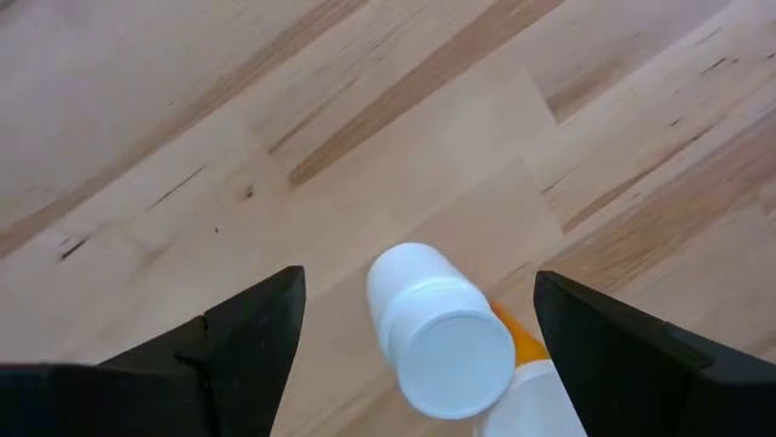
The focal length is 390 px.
Prompt: fingers -> the white cap seen at (443, 335): lateral, vertical, depth?
Response: The white cap seen at (443, 335) is 0.5 cm to the right, 1.2 cm down and 0.4 cm back.

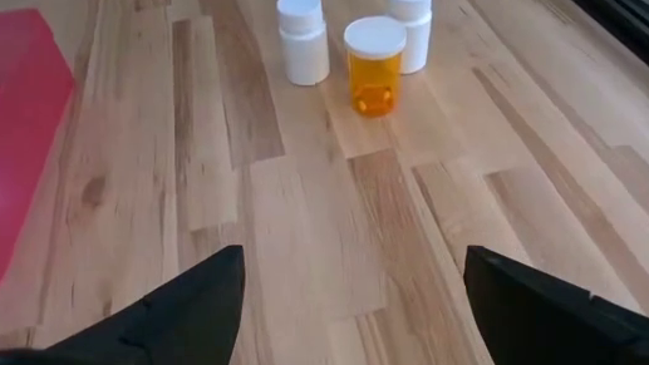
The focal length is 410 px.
Prompt: fingers -> the pill bottle seen at (374, 35): lateral, vertical, depth?
Response: The pill bottle seen at (374, 35) is 2.8 cm to the right, 5.8 cm up and 22.0 cm forward.

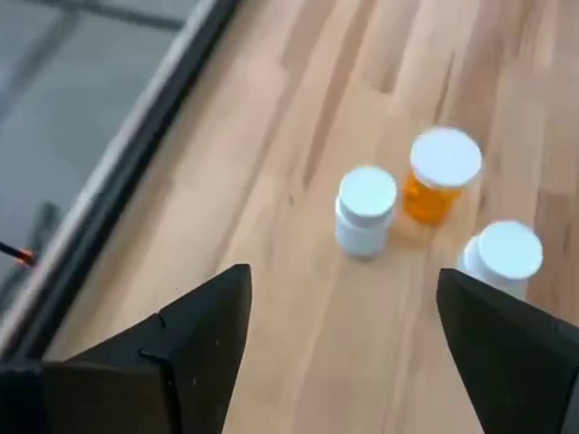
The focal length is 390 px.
Prompt: fingers -> the pill bottle seen at (445, 158): lateral, vertical, depth?
Response: The pill bottle seen at (445, 158) is 7.4 cm to the right, 0.6 cm up and 15.6 cm forward.

